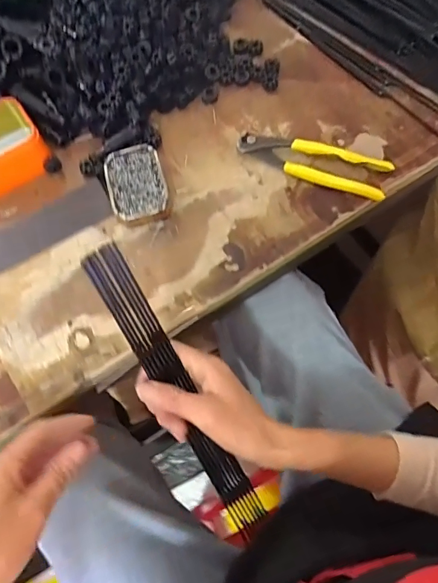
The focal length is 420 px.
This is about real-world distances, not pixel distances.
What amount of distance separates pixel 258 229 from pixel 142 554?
0.346 m

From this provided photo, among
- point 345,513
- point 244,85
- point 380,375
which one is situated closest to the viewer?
point 345,513

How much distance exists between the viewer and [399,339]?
0.632 metres

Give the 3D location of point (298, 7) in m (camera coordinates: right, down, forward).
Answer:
(0.102, -0.365, 0.540)

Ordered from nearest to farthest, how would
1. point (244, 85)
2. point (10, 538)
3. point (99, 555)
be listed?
point (10, 538) < point (99, 555) < point (244, 85)

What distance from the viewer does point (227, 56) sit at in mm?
508

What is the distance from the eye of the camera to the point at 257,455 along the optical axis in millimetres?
338

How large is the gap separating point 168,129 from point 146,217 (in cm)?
13.0

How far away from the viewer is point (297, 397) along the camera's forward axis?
447 millimetres

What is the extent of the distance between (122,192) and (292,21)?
31.7cm

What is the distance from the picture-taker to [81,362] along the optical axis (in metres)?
0.404

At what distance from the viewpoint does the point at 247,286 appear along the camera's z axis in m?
0.425

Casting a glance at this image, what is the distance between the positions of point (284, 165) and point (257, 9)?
0.246 metres

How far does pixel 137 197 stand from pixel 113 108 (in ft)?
0.372

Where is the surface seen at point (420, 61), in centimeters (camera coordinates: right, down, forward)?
(23.1, -26.5, 48.4)

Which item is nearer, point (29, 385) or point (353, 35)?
point (29, 385)

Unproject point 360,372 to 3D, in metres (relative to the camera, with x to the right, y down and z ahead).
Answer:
(0.152, 0.087, 0.453)

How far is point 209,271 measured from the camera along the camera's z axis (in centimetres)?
43.1

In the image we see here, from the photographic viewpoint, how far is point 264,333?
1.495 ft

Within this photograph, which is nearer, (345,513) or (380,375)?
(345,513)

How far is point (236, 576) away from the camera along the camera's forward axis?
0.424 metres

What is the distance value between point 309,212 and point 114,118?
0.244 m

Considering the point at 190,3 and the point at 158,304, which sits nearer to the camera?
the point at 158,304
